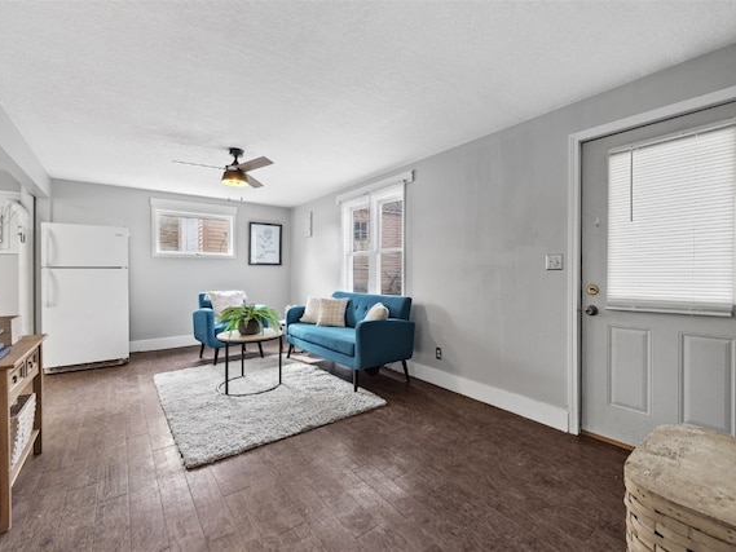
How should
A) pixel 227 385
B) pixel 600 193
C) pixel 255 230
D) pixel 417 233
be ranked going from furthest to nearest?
pixel 255 230, pixel 417 233, pixel 227 385, pixel 600 193

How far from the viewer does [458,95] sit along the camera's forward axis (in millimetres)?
2412

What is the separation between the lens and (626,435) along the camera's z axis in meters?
2.37

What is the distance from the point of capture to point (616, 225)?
2409mm

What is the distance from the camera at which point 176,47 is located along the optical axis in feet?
5.96

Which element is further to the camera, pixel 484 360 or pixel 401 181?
pixel 401 181

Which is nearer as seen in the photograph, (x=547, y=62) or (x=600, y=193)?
(x=547, y=62)

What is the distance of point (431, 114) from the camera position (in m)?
2.70

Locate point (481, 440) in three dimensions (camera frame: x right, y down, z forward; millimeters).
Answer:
(780, 1131, 2435)

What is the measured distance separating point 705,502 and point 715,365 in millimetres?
1573

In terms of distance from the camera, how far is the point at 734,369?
6.50 feet

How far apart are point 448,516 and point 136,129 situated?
352cm

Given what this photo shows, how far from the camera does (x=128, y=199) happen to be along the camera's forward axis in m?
4.72

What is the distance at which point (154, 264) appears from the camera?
16.1ft

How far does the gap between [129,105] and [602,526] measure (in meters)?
3.73

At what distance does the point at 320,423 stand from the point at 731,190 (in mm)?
2887

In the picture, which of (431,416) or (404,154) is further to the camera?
(404,154)

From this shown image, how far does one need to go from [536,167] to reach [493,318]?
4.18ft

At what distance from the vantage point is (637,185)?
232cm

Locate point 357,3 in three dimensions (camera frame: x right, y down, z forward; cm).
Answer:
(-5, -122, 155)

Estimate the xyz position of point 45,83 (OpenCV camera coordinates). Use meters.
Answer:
(-2.05, -1.23, 2.13)

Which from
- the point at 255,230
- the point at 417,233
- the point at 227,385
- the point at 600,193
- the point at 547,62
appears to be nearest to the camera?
the point at 547,62

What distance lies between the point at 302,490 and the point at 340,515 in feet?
0.92
